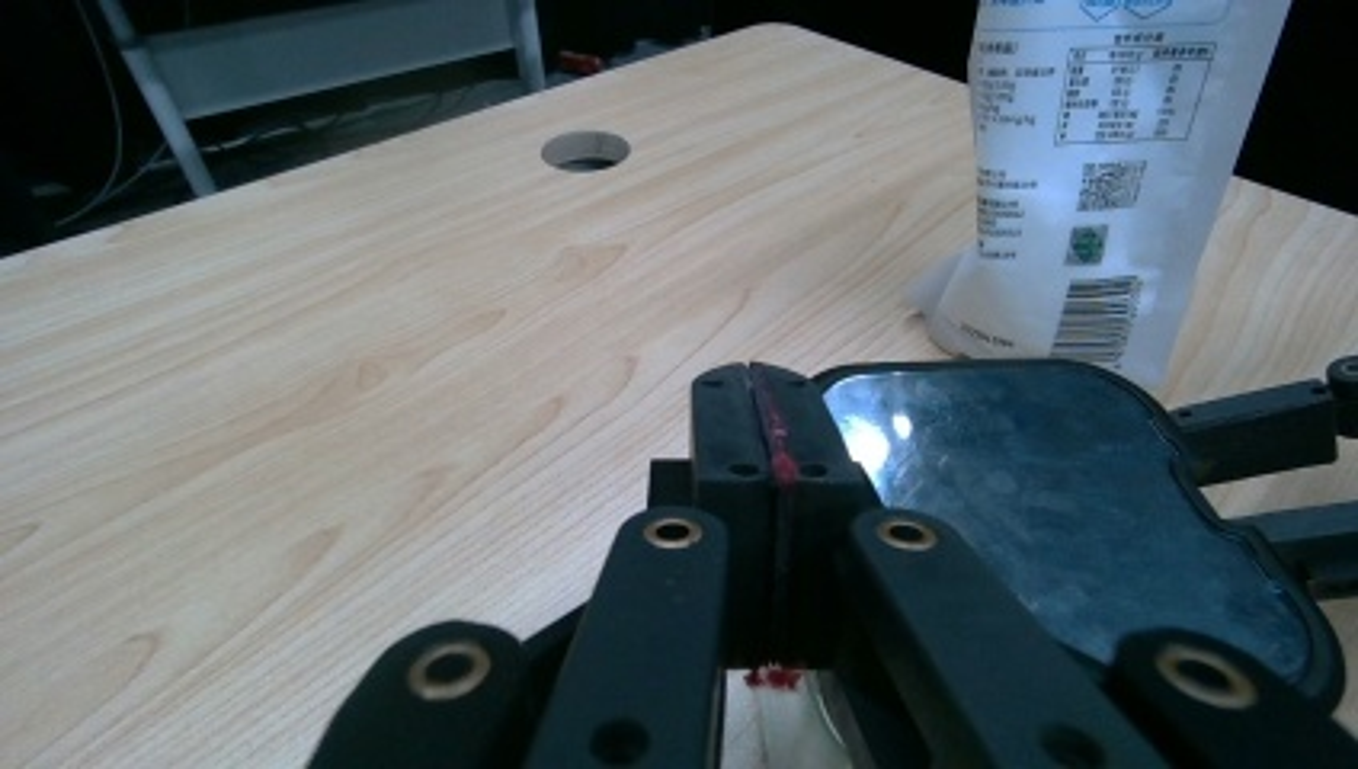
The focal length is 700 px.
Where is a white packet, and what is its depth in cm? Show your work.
Location: (1116, 81)
Edge pixels: (975, 140), (1217, 201)
Size in pixels = sqrt((1217 - 975)^2 + (201 - 140)^2) = 250 px
Physical size ≈ 7.6 cm
Depth = focal length * physical size / size in pixels = 700 * 7.6 / 250 = 21.3 cm
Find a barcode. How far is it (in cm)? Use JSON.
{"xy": [1100, 299], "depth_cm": 23.1}
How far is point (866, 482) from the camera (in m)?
0.079
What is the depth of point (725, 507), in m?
0.080
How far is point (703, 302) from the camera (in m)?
0.293
